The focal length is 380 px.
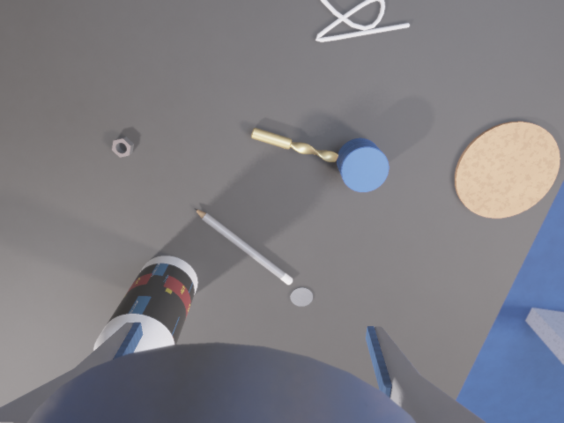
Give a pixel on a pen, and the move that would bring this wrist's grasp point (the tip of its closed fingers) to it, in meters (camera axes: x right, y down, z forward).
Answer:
(244, 247), offset (-0.030, 0.000, 0.273)

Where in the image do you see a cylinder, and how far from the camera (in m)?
(362, 165), 0.327 m

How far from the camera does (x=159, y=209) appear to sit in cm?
38.3

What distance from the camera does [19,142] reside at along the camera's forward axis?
14.04 inches

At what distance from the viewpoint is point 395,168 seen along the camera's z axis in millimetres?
363

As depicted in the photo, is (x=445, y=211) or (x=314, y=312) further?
(x=314, y=312)

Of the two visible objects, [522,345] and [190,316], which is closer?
[190,316]

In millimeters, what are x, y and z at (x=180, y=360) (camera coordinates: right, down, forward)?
(-14, 21, 53)

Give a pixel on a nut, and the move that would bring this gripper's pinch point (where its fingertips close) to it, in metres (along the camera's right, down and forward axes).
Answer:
(117, 147), offset (-0.144, -0.096, 0.236)

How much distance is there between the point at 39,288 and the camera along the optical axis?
424mm

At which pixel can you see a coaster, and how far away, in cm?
[507,169], 35.8 cm

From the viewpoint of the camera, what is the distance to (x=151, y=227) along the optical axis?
0.391 m

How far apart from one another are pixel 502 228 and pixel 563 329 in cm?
128.9

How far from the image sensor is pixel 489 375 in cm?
158.6

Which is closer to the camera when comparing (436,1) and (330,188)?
(436,1)

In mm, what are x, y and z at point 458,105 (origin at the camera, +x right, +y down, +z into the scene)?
(158, -95, 339)

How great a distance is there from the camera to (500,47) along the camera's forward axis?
31.9 cm

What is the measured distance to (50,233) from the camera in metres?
0.396

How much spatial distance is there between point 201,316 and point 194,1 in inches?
12.59

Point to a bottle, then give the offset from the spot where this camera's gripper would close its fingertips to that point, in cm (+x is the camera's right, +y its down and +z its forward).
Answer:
(156, 303), offset (-10.2, 4.5, 21.8)

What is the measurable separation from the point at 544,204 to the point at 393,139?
0.170m

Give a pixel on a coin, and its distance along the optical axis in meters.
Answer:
(301,296), 0.422 meters

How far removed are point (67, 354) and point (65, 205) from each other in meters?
0.202
